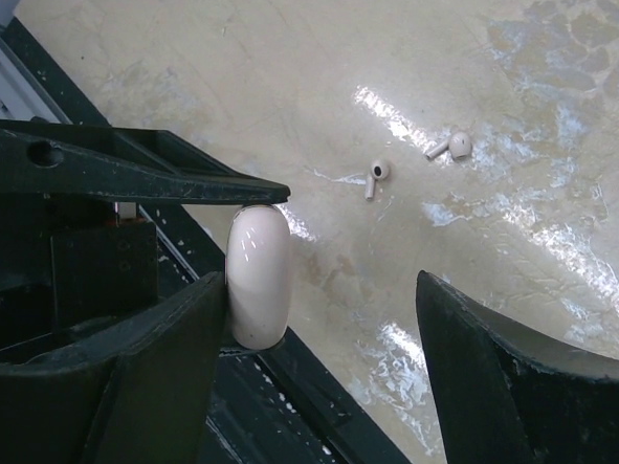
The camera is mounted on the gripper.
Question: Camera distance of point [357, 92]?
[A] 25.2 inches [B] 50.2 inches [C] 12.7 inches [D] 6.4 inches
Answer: C

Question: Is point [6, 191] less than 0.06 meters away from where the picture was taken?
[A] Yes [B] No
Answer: B

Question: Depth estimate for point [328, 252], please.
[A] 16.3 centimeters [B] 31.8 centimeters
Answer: B

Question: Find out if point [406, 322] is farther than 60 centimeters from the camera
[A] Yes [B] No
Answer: B

